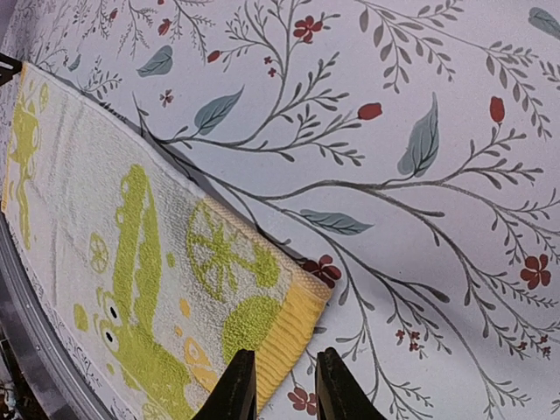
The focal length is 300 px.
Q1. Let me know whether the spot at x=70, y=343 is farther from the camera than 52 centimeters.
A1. no

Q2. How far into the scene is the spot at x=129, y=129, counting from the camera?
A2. approximately 16.9 centimeters

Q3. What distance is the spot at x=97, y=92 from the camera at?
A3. approximately 18.7 centimeters

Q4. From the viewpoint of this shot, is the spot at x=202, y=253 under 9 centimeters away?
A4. no

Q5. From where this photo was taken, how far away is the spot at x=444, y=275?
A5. approximately 10.1 centimeters

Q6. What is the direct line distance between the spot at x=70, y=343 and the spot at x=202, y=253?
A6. approximately 27.9 centimeters

